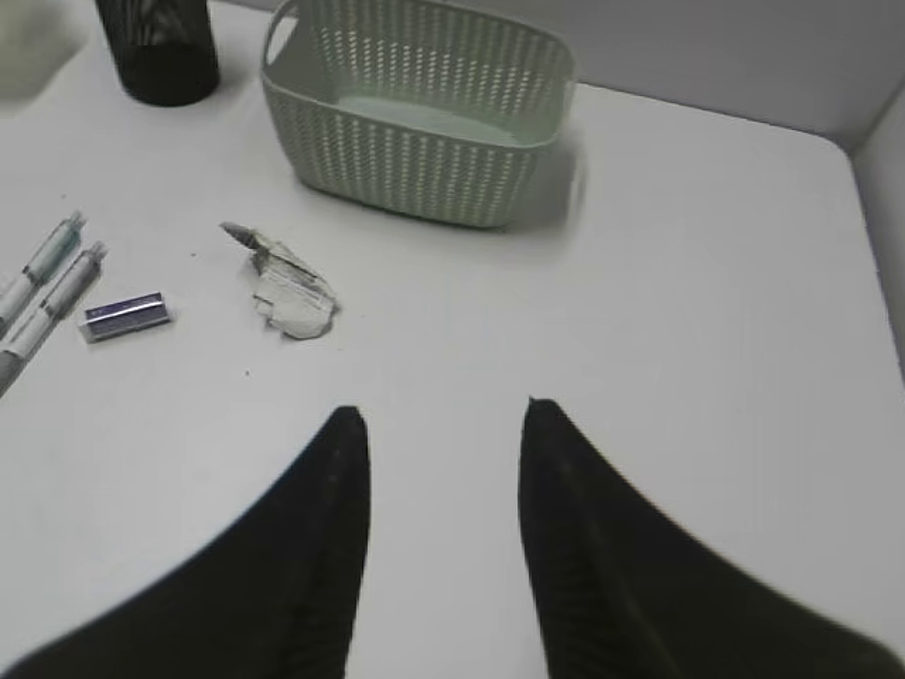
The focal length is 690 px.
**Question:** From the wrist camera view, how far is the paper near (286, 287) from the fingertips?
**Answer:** 33.0 cm.

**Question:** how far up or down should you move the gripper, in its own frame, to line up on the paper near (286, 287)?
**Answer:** 9.1 cm down.

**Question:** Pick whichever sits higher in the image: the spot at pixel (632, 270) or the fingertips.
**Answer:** The spot at pixel (632, 270).

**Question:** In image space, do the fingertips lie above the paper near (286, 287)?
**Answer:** No.

